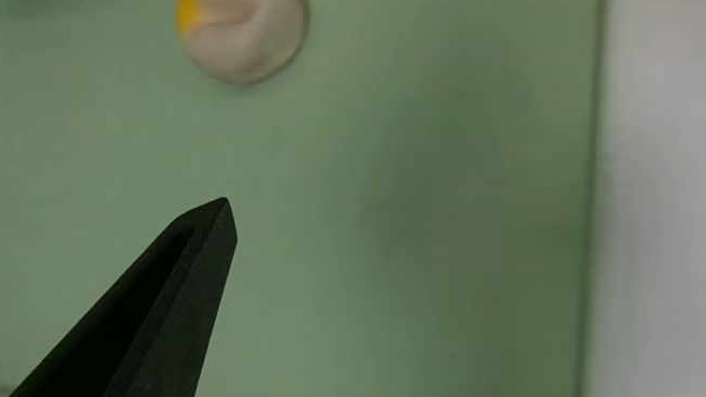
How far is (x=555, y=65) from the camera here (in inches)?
12.31

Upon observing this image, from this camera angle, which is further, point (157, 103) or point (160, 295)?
point (157, 103)

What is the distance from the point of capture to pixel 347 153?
34.9 cm

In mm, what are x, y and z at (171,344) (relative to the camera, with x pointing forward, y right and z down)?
(94, -24, 19)

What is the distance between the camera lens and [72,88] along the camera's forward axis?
43.7 centimetres

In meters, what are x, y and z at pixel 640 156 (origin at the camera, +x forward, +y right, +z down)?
(0.290, 0.124, -0.018)

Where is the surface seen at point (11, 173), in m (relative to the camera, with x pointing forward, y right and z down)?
(0.445, -0.202, -0.014)

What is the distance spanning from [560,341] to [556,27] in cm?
14.2

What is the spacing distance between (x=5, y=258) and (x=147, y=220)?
0.104 metres

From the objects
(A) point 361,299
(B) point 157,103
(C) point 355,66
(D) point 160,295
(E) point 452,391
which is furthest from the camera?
(B) point 157,103

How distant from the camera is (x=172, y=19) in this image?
413 millimetres

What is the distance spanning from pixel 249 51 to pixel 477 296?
16.0cm

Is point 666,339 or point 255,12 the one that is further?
point 255,12

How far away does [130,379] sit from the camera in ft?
0.268

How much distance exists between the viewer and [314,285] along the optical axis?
1.124 ft

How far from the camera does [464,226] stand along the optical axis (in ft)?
1.035

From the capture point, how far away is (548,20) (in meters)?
0.318

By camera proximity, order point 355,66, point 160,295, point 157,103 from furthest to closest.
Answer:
point 157,103
point 355,66
point 160,295

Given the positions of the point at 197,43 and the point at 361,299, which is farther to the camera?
the point at 197,43

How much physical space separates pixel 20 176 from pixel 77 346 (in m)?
0.390

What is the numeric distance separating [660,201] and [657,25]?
7.9 centimetres

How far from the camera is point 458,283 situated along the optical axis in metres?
0.311
